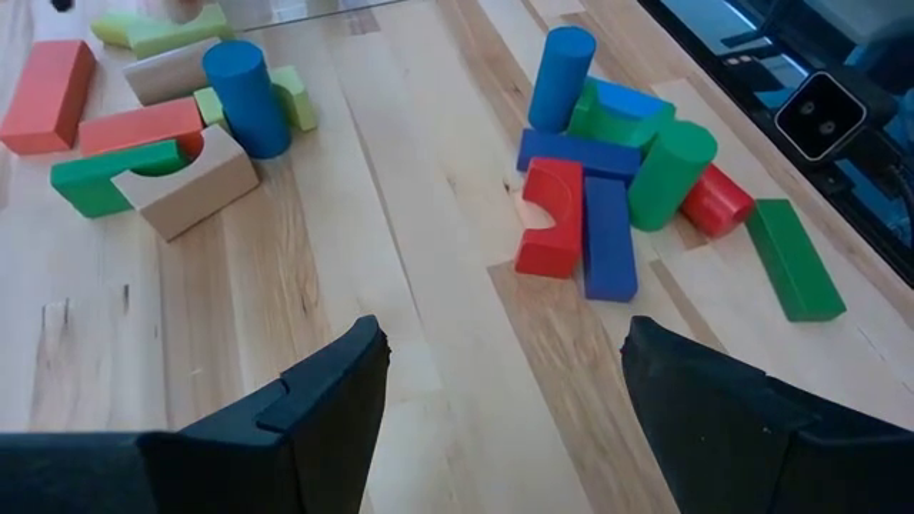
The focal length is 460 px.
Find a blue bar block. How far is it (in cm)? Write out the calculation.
Location: (233, 59)
Edges: (223, 110), (271, 89)
Size in the image = √((271 − 223)² + (110 − 89)²) = 52 px
Real size ≈ 2.9 cm
Depth = focal length × real size ÷ size in the image = 460 × 2.9 ÷ 52 = 25.7 cm
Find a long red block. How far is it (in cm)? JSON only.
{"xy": [39, 123], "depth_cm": 26.8}
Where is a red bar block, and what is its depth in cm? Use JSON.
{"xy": [719, 206], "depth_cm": 25.8}
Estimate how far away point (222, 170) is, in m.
0.246
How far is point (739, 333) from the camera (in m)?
0.243
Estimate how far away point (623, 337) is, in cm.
23.8
